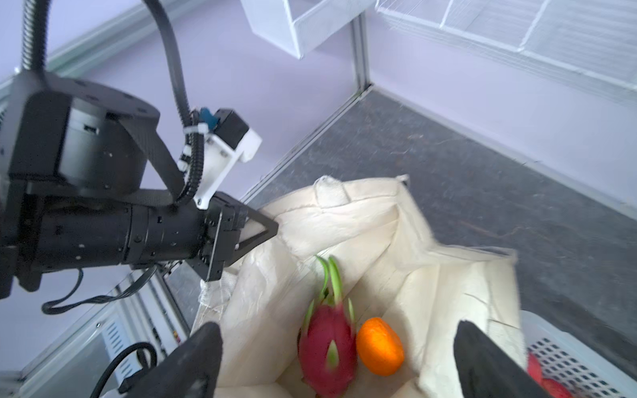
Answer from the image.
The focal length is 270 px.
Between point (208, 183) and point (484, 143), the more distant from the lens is point (484, 143).
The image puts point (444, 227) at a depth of 0.53 m.
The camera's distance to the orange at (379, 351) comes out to 0.38 m.
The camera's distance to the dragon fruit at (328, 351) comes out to 0.39 m.
